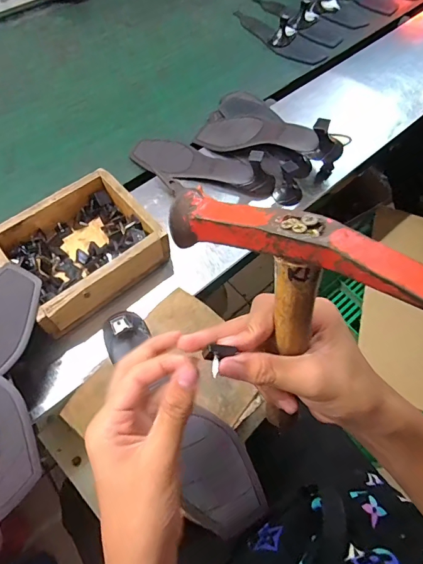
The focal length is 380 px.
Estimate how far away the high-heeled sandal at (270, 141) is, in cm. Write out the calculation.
Opposite edges: (204, 124), (341, 155)
Physical size: about 22.6 cm
Size in the image = sqrt((341 - 204)^2 + (155 - 124)^2) = 140 px
Distance = focal length * physical size / size in the image = 380 * 22.6 / 140 = 61.3 cm
